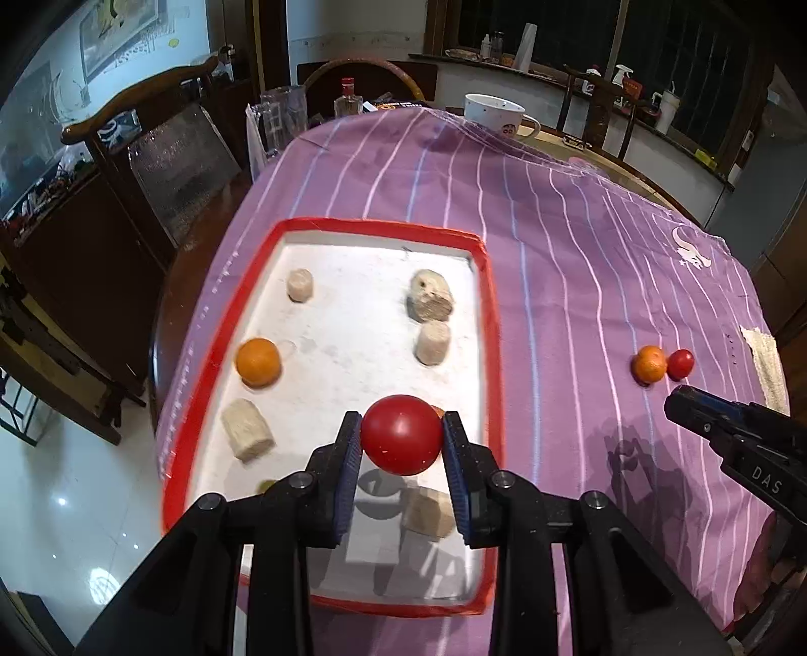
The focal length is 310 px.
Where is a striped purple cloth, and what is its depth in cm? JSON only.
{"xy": [600, 274], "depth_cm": 30.0}
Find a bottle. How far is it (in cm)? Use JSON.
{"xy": [348, 103], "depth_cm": 49.6}
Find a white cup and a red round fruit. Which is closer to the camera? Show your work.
White cup: pixel (500, 114), depth: about 36.8 cm
Red round fruit: pixel (402, 429), depth: about 10.6 cm
Depths: 10.6 < 36.8
Answer: red round fruit
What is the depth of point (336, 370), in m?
0.223
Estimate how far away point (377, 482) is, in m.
0.182
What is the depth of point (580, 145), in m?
0.659
